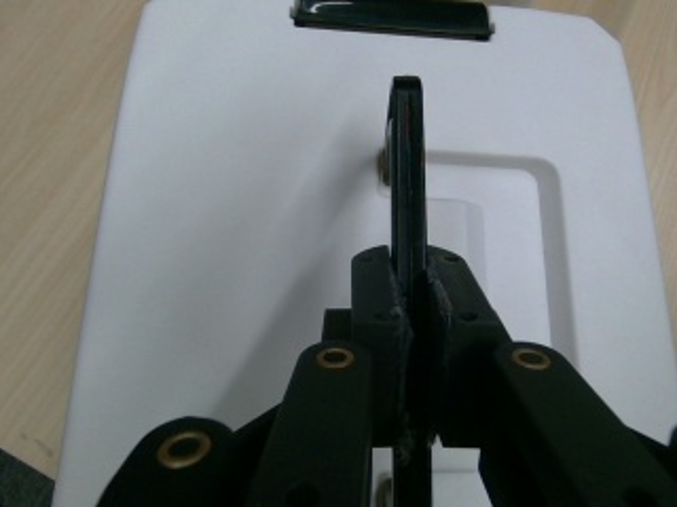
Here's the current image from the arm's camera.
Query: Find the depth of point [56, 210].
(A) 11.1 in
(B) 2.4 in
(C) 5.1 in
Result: (A)
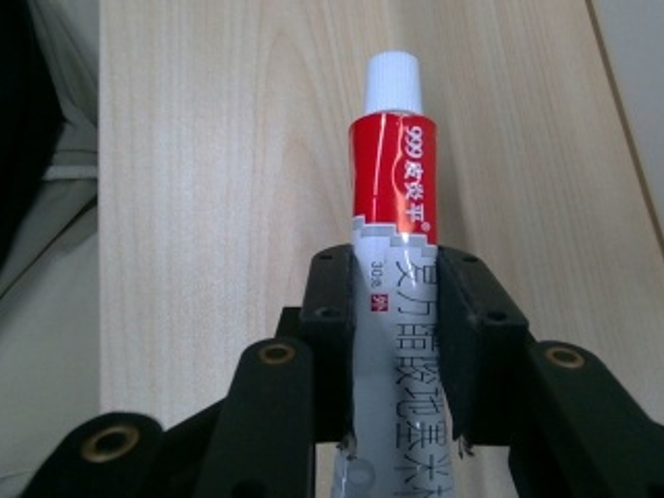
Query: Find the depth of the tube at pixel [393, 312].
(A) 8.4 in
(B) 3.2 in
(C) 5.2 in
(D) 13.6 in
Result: (B)
